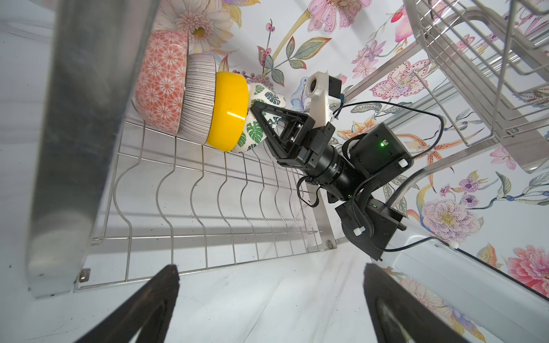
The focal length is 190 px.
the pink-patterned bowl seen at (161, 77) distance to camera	19 cm
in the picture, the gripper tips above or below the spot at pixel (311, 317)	above
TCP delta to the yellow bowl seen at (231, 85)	5 cm left, 7 cm up, 20 cm forward
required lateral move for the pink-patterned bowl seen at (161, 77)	left
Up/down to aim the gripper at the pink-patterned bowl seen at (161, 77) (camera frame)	up
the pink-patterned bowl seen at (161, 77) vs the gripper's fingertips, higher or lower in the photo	higher
